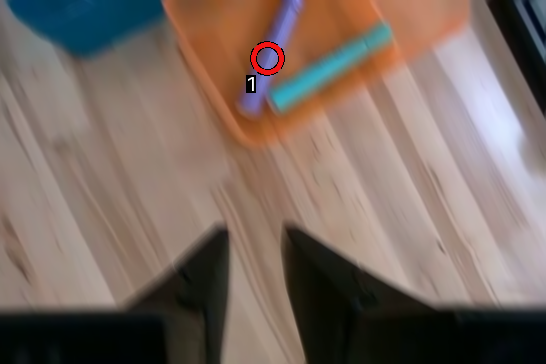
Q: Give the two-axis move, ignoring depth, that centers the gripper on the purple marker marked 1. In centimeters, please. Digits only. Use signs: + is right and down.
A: [2.1, -5.7]
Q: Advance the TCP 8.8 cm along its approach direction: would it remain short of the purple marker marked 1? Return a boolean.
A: True
